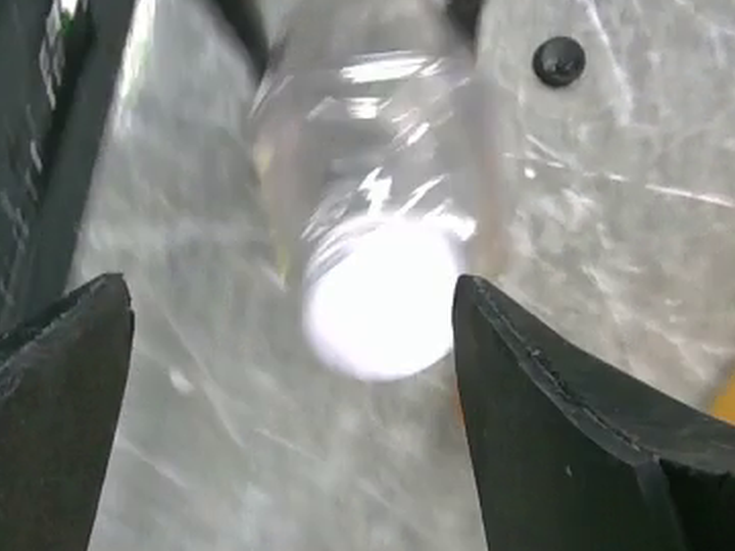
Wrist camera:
Would an on-camera flash light the smaller black cap located at (558, 64) less strongly than the white cap located at (382, 303)? -> Yes.
If the image were spun half a turn in its own plane, would the white cap located at (382, 303) lie to the right or left of the smaller black cap located at (558, 64)? -> Right.
If the smaller black cap located at (558, 64) gets picked up only if it is not farther from the camera than the white cap located at (382, 303), does the smaller black cap located at (558, 64) get picked up? -> No.
Would the white cap located at (382, 303) have to shift left in the image to move horizontally toward the smaller black cap located at (558, 64)? -> No.
